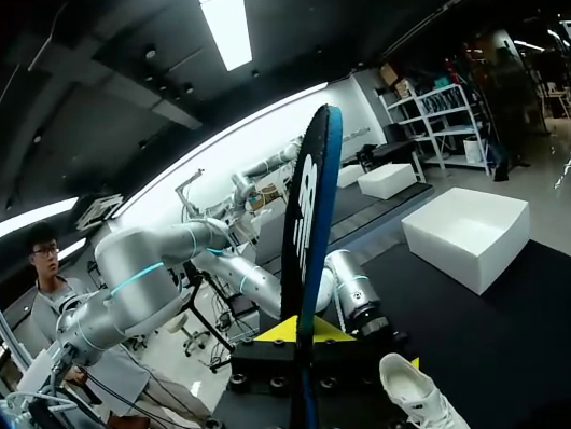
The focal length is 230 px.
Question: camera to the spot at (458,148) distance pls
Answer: 3.23 metres

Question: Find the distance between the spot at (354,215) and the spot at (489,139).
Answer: 2.62 metres

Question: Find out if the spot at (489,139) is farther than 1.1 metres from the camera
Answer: Yes

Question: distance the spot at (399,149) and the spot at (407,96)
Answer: 1.50 metres

